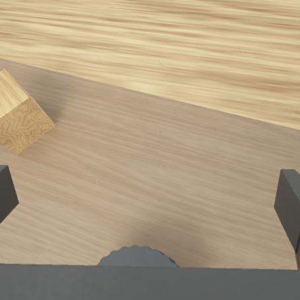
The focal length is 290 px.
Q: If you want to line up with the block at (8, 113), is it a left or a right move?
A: My answer: left.
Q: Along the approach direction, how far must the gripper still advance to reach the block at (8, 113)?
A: Roughly 86 millimeters ahead of the tips.
